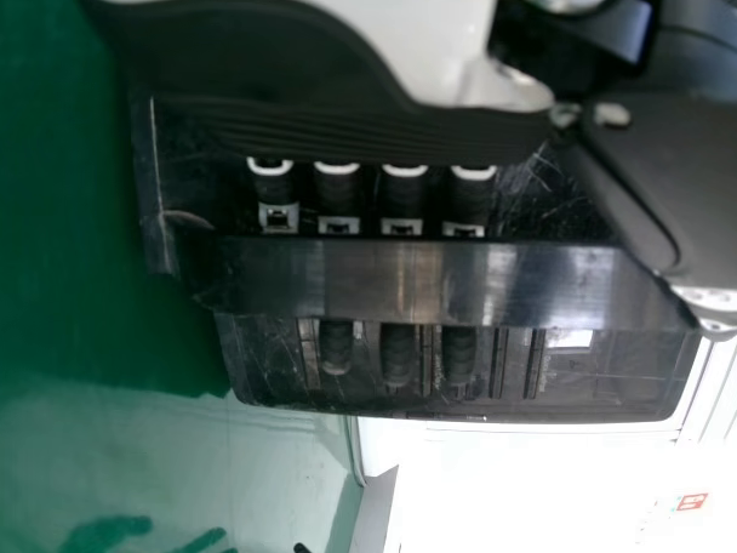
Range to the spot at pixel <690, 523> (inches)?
33.2
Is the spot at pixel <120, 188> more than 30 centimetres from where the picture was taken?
No
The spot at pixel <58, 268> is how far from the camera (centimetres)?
14.5
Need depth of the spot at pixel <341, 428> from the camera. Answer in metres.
0.565
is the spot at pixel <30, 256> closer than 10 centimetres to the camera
No
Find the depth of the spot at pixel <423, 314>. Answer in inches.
5.6
